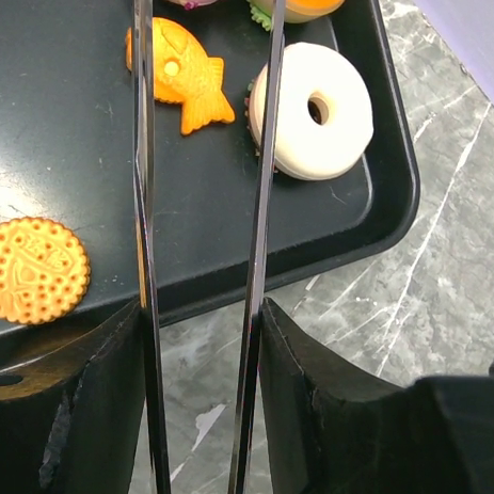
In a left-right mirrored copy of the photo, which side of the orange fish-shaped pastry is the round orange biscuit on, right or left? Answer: Right
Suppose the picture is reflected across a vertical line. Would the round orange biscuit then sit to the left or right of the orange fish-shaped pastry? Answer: Right
